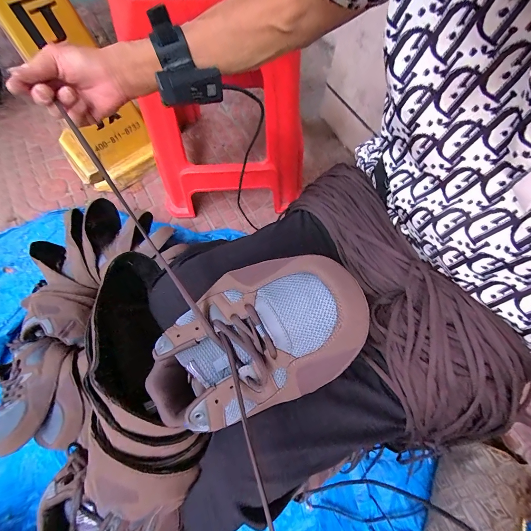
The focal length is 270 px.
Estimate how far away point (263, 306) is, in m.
0.21
